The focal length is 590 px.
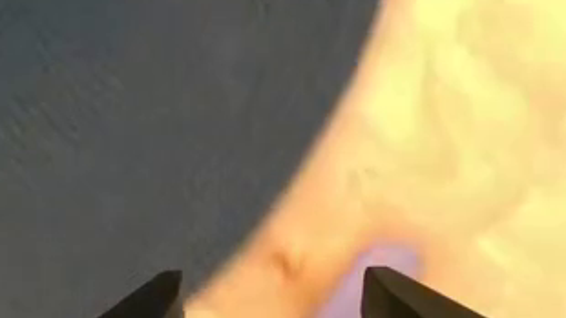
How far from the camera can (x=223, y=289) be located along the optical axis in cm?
17.1

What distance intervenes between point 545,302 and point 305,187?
0.069 meters

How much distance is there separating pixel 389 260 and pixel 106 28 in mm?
108

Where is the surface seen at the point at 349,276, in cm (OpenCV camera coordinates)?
(1.8, 3.3, 16.7)

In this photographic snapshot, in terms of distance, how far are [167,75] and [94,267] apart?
63mm

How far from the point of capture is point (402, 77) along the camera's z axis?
6.60 inches

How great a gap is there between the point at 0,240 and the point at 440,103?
0.140 m

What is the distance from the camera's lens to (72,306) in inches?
6.94

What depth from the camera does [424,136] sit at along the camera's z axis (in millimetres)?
166

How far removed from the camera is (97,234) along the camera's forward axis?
17.6cm

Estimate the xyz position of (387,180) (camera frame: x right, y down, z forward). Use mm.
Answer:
(28, 6, 167)

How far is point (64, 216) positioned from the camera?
0.583 feet

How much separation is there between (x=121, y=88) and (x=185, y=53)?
0.074ft

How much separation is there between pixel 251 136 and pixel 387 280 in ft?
0.266

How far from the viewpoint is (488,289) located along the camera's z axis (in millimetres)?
163

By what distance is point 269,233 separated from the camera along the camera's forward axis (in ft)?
0.558

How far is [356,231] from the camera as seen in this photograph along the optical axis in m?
0.168

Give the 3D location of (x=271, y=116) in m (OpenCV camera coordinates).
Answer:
(-0.004, -0.012, 0.170)
